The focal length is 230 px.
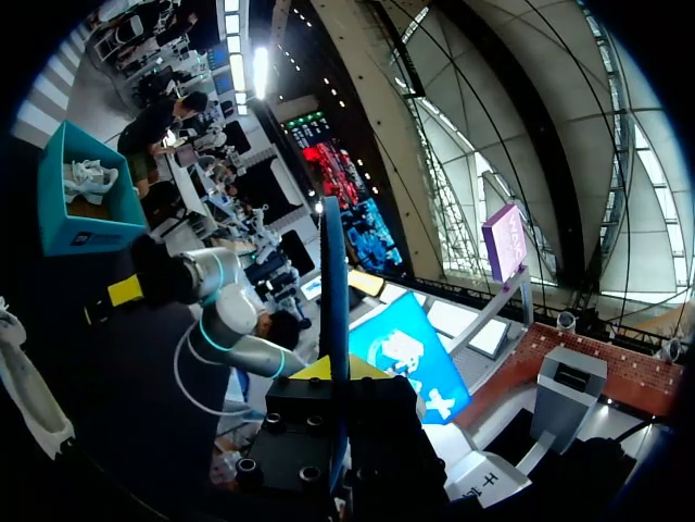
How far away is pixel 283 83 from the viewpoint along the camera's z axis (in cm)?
509.9

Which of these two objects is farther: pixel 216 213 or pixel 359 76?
pixel 359 76

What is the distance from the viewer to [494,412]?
1.442 meters

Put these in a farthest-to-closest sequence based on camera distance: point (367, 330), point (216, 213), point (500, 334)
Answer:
point (216, 213), point (500, 334), point (367, 330)

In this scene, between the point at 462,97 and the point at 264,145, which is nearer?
the point at 462,97

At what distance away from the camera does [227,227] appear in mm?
3230

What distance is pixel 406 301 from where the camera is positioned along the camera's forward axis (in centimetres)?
140.3

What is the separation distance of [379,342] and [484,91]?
16.500 ft

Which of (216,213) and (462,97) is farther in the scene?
(462,97)

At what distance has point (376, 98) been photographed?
15.906 feet

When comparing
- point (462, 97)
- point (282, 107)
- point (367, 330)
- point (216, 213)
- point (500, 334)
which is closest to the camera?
point (367, 330)

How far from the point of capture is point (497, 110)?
119.69 inches

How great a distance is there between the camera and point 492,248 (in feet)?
5.941

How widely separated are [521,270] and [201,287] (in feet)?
9.124

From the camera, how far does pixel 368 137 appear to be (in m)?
5.635

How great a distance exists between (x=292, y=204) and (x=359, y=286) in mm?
3046

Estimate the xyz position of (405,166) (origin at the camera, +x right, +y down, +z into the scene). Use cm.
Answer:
(161.9, -266.9, 562.0)

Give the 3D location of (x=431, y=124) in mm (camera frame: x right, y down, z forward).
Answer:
(2270, -3727, 4902)

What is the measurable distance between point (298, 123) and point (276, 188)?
215.0 cm

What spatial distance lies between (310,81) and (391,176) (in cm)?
402.6

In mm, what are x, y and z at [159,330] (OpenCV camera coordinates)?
(-597, 204, 537)

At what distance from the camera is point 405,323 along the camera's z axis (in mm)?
1386

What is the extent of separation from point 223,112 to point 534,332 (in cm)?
886.3
